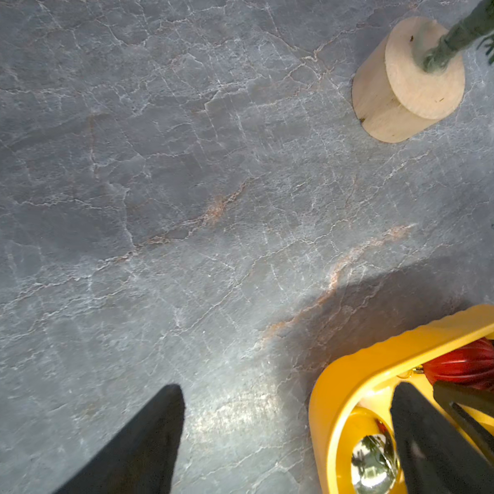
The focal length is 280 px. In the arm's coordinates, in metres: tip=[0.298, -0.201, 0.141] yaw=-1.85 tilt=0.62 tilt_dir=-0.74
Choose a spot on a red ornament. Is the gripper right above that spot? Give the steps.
Red ornament: pixel (469, 366)
Spot straight below the gripper: (232, 325)
Gap right in the picture ≈ 0.153 m
Gap up in the picture ≈ -0.022 m
Picture right, in the arm's axes = (cos(yaw), sin(yaw)) = (cos(-1.85), sin(-1.85)) = (-0.276, -0.961)
Picture up, in the arm's axes = (-sin(yaw), cos(yaw)) = (0.961, -0.276)
Move = gap right × picture right + gap up × picture up = 0.153 × (-0.276, -0.961) + (-0.022) × (0.961, -0.276) = (-0.063, -0.141) m
Target = tip + move = (0.298, -0.201) + (-0.063, -0.141) = (0.235, -0.342) m
Distance to move = √((-0.063)² + (-0.141)²) = 0.154 m
Lined up (within 0.02 m)? 0.154 ≥ 0.02, so no
